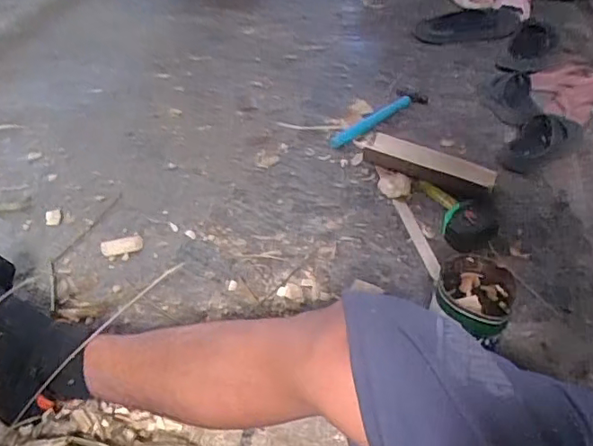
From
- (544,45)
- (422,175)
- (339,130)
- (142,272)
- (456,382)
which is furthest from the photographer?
(544,45)

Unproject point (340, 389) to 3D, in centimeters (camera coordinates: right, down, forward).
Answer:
(3.7, 14.0, 46.5)

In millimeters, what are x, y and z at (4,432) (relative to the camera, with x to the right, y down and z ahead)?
(-331, 237, 625)

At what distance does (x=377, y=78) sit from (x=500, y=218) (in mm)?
472

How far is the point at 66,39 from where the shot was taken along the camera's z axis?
1.234 metres

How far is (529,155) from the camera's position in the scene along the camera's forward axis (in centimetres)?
101.1

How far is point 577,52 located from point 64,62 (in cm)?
110.7

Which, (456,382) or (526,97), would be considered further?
(526,97)

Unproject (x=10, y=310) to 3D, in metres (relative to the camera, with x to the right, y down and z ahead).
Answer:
(-0.340, 0.104, 0.657)

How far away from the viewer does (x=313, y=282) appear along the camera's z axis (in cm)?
80.9

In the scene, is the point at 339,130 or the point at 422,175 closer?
the point at 422,175

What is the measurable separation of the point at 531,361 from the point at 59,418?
1.946 ft

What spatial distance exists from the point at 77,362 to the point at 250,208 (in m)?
0.392

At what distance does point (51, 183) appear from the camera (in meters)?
0.930

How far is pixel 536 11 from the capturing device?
1381 mm

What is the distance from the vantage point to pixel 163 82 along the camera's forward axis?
3.842ft

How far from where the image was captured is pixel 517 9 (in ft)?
4.470

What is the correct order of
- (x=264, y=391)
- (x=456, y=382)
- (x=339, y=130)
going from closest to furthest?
(x=456, y=382), (x=264, y=391), (x=339, y=130)

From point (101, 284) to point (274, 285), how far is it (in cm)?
24.8

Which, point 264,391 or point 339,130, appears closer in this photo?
point 264,391

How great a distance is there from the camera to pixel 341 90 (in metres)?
1.182

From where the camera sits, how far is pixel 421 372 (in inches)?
17.36

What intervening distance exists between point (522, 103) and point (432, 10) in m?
0.422
